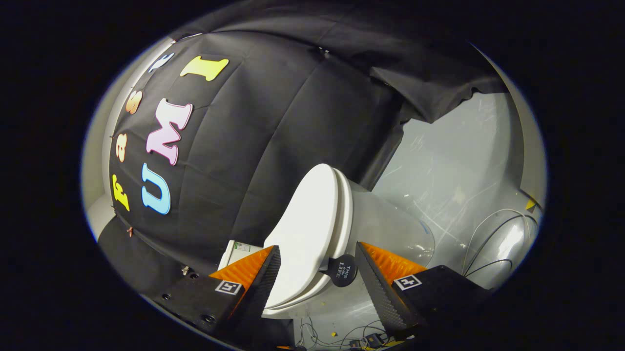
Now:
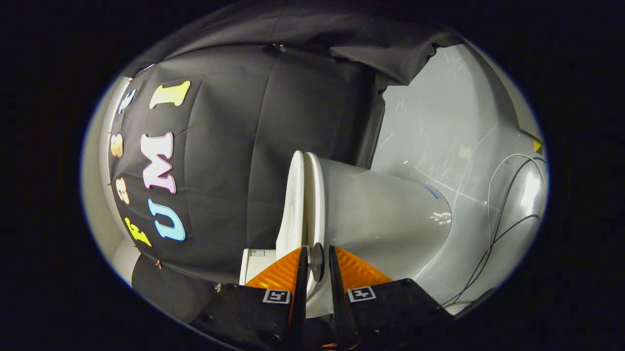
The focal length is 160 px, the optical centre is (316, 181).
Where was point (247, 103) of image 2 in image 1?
[278, 98]
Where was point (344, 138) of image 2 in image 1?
[356, 157]
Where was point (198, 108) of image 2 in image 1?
[227, 89]
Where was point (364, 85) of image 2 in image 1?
[389, 112]
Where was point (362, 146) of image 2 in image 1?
[368, 170]
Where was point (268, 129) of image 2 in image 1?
[289, 129]
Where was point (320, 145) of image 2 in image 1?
[331, 159]
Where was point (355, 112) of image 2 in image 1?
[373, 134]
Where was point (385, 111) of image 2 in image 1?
[400, 142]
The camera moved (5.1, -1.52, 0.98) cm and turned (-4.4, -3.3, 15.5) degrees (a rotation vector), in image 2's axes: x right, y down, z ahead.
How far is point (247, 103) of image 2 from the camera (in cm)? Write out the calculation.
Same point in image 1: (278, 98)
Lens distortion: too large to triangulate
Depth by eye ≈ 54.9 cm
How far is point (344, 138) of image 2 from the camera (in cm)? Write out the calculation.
Same point in image 1: (356, 157)
Lens distortion: too large to triangulate
Depth by eye ≈ 70.0 cm
